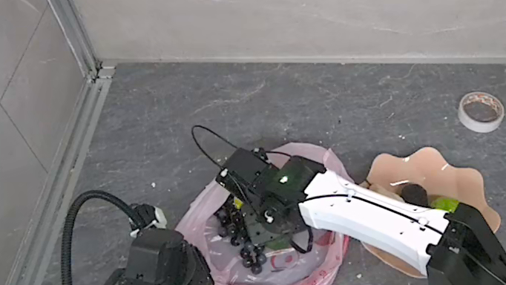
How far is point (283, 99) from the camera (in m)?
1.16
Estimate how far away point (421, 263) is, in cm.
59.5
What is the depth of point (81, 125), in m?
1.16
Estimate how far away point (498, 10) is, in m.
1.16
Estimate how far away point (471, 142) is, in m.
1.09
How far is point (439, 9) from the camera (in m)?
1.15
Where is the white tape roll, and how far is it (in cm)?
(465, 122), 110.9 cm
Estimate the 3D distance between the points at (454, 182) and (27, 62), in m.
0.82
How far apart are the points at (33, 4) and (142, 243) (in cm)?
64.1
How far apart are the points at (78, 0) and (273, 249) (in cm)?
67.1
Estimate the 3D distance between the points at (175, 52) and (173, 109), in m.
0.16
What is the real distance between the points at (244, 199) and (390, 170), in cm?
33.0
